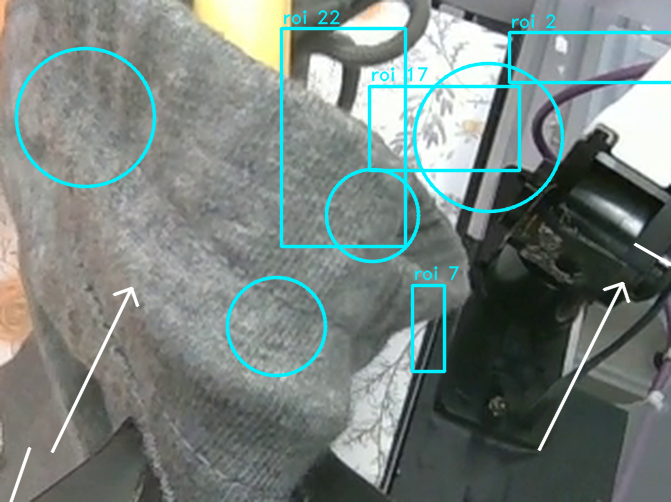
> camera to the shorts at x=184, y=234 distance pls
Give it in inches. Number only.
3.6
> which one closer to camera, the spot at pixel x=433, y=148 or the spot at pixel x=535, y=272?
spot at pixel x=535, y=272
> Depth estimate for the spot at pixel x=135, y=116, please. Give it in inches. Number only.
3.7
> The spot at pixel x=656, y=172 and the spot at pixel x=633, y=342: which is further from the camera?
spot at pixel x=633, y=342
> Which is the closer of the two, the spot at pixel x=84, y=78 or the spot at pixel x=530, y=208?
spot at pixel x=84, y=78
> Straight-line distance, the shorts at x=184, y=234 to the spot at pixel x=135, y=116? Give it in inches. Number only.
0.6
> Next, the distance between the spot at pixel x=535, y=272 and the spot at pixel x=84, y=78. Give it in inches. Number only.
16.6
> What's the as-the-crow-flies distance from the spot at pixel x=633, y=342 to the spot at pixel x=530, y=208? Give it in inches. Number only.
6.6
